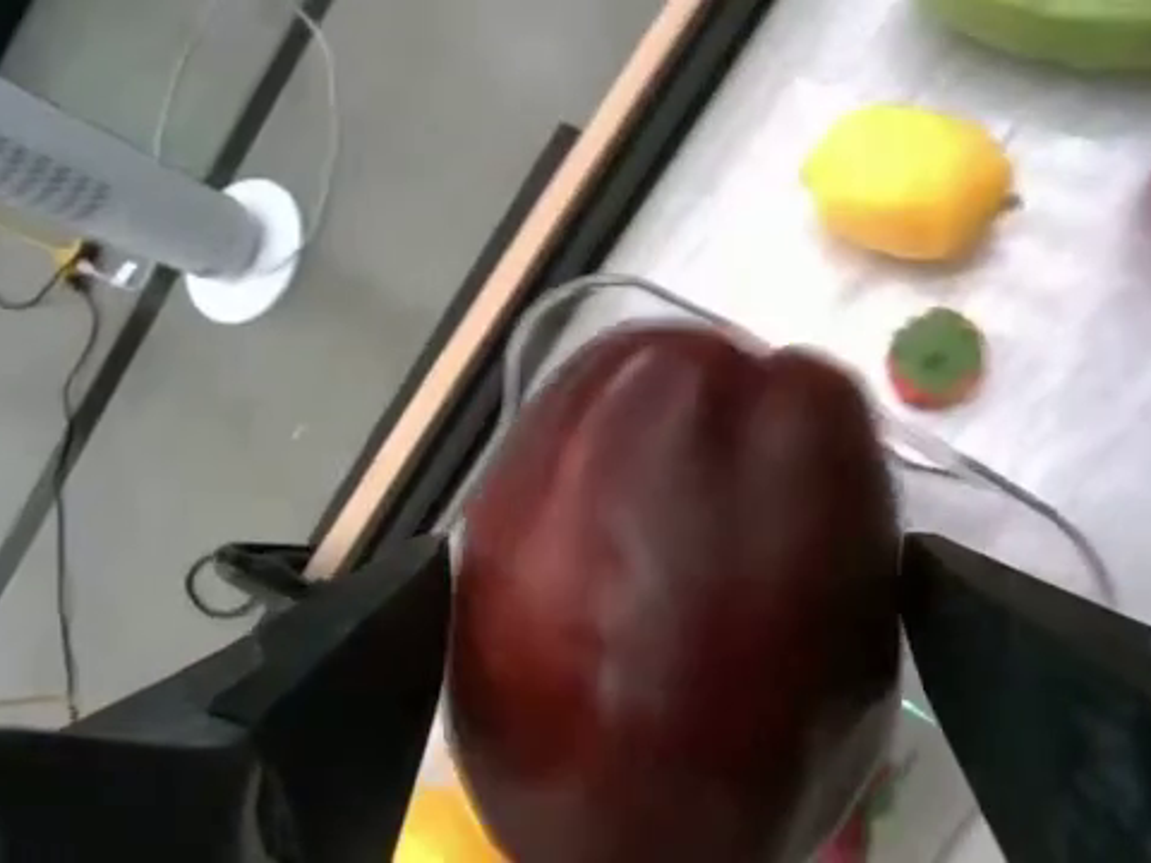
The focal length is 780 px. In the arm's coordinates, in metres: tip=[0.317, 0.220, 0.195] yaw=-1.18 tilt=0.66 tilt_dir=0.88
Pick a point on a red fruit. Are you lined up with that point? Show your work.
Red fruit: pixel (675, 662)
Spot straight below the gripper: (676, 576)
Error right in the image ≈ 0.005 m
Error up in the image ≈ -0.011 m
Image right, in the arm's axes = (cos(yaw), sin(yaw)) = (cos(-1.18), sin(-1.18)) = (0.381, -0.925)
Image up, in the arm's axes = (-sin(yaw), cos(yaw)) = (0.925, 0.381)
Move = error right × image right + error up × image up = 0.005 × (0.381, -0.925) + (-0.011) × (0.925, 0.381) = (-0.008, -0.009) m
New position = tip + move = (0.317, 0.220) + (-0.008, -0.009) = (0.309, 0.211) m
Distance to move = √((-0.008)² + (-0.009)²) = 0.012 m
Lined up (within 0.02 m)? 0.012 < 0.02, so yes
